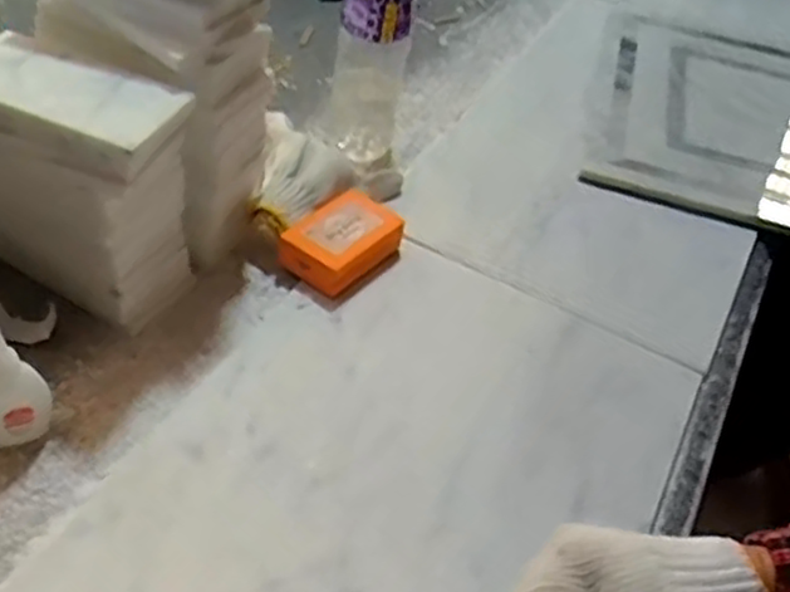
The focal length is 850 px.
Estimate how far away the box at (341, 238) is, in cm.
70.0
